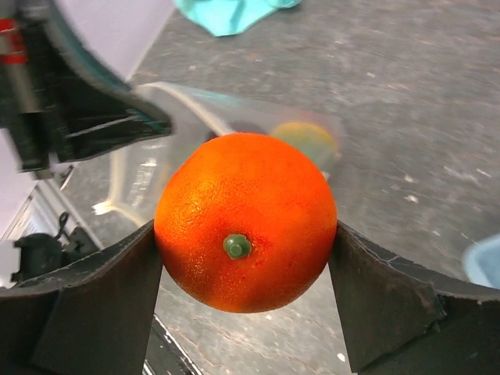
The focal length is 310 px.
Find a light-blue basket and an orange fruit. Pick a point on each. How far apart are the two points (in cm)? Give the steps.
Light-blue basket: pixel (481, 257), depth ~ 30.2 cm
Orange fruit: pixel (245, 216), depth ~ 10.8 cm
Difference across the image ~ 24.1 cm
Depth difference = 30.2 - 10.8 = 19.4 cm
Distance = sqrt(difference across the image**2 + depth difference**2) = sqrt(24.1**2 + 19.4**2) = 30.9 cm
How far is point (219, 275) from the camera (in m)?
0.11
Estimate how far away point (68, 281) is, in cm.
7.5
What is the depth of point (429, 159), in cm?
36.2
